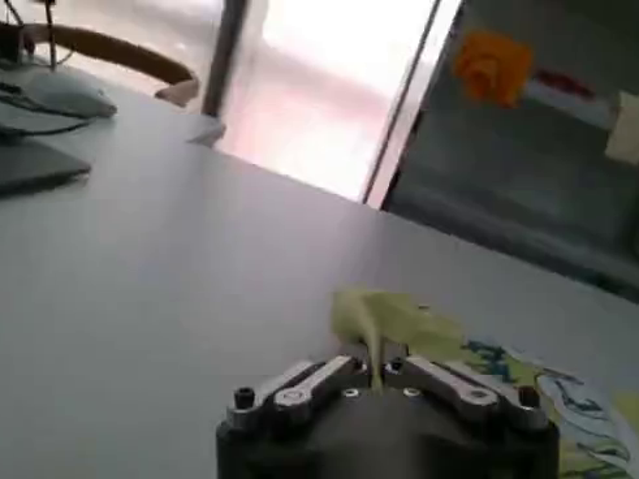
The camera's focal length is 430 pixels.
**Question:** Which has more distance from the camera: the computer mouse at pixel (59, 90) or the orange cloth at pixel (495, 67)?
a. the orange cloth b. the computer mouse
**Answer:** a

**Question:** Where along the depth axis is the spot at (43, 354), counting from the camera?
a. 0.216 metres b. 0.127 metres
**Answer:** a

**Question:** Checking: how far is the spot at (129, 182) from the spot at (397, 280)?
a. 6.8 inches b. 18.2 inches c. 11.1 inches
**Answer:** c

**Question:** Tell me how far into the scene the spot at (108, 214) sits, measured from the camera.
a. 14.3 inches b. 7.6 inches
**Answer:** a

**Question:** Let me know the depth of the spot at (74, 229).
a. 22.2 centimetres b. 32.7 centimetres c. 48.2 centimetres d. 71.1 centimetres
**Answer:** b

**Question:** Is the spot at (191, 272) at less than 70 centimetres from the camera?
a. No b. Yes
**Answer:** b

